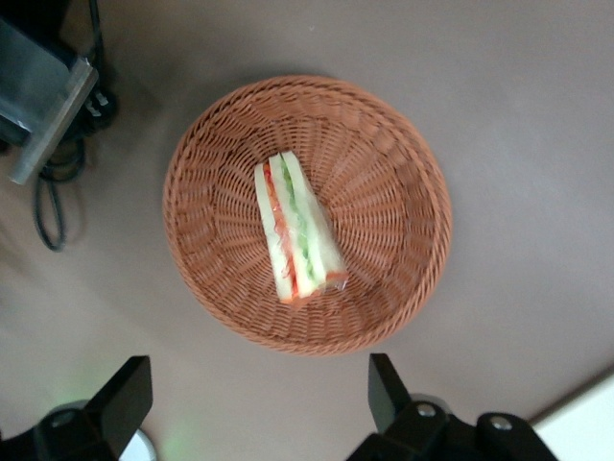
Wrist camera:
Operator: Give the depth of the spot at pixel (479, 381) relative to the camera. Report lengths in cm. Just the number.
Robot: 45.9
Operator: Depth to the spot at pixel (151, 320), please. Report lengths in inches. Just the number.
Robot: 20.3
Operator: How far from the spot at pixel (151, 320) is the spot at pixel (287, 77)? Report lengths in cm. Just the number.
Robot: 37.6
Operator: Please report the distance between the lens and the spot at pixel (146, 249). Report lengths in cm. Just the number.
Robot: 47.8
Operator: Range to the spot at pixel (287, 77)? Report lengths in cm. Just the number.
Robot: 33.4
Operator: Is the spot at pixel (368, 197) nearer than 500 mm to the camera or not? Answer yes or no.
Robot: Yes.
